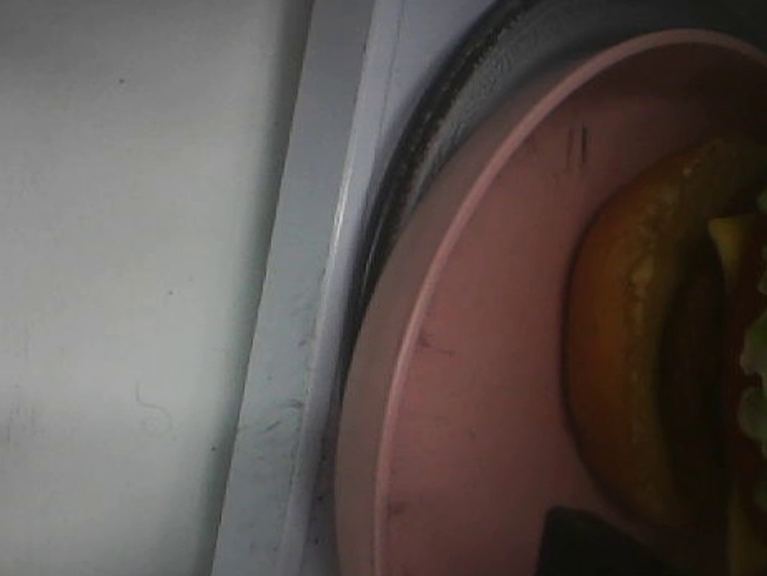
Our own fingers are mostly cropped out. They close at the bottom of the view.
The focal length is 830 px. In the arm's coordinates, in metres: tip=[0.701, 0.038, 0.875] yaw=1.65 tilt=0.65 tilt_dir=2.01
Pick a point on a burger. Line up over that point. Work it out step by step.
Burger: pixel (696, 372)
Going straight down, the gripper lands at: (6, 431)
Gap right in the picture ≈ 0.137 m
Gap up in the picture ≈ 0.016 m
Picture right, in the arm's axes = (cos(yaw), sin(yaw)) = (cos(1.65), sin(1.65)) = (-0.079, 0.997)
Picture up, in the arm's axes = (-sin(yaw), cos(yaw)) = (-0.997, -0.079)
Move = gap right * picture right + gap up * picture up = 0.137 * (-0.079, 0.997) + 0.016 * (-0.997, -0.079) = (-0.027, 0.135) m
New position = tip + move = (0.701, 0.038) + (-0.027, 0.135) = (0.674, 0.173) m
Distance to move = sqrt((-0.027)^2 + 0.135^2) = 0.138 m
Lined up to begin with (within 0.02 m)? 0.138 >= 0.02, so no
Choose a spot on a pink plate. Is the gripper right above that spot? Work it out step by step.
Pink plate: pixel (463, 540)
Going straight down, the gripper lands at: (6, 431)
Gap right in the picture ≈ 0.104 m
Gap up in the picture ≈ -0.032 m
Picture right, in the arm's axes = (cos(yaw), sin(yaw)) = (cos(1.65), sin(1.65)) = (-0.079, 0.997)
Picture up, in the arm's axes = (-sin(yaw), cos(yaw)) = (-0.997, -0.079)
Move = gap right * picture right + gap up * picture up = 0.104 * (-0.079, 0.997) + (-0.032) * (-0.997, -0.079) = (0.024, 0.106) m
New position = tip + move = (0.701, 0.038) + (0.024, 0.106) = (0.725, 0.144) m
Distance to move = sqrt(0.024^2 + 0.106^2) = 0.109 m
Lined up (within 0.02 m)? 0.109 >= 0.02, so no
